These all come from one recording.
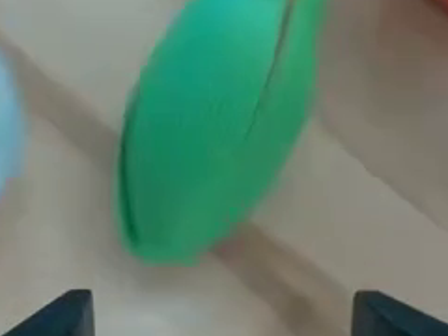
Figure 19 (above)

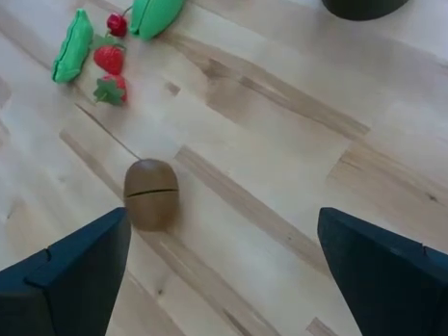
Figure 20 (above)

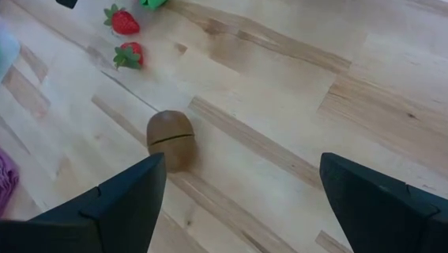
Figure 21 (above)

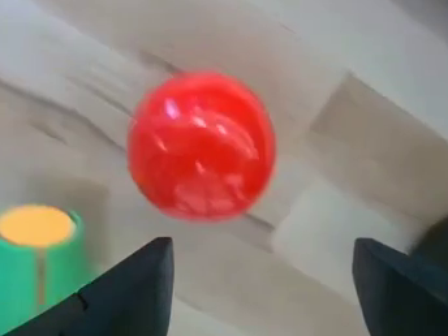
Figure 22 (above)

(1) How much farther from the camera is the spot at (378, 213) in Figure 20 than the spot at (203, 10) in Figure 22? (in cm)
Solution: 7.6 cm
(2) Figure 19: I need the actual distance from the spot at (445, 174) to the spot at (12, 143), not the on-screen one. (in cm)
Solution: 14.4 cm
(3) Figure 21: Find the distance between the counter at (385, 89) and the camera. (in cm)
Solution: 21.7 cm
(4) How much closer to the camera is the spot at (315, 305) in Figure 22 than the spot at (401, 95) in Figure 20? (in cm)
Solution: 4.9 cm
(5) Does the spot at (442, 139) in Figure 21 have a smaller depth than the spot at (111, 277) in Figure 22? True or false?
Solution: false
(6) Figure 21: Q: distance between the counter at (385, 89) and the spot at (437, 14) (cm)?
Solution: 7.4 cm
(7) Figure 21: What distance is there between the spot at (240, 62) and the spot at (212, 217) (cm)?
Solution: 16.7 cm
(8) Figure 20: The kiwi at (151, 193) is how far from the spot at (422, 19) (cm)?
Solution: 26.7 cm
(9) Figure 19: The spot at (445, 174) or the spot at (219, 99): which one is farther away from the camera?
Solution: the spot at (445, 174)
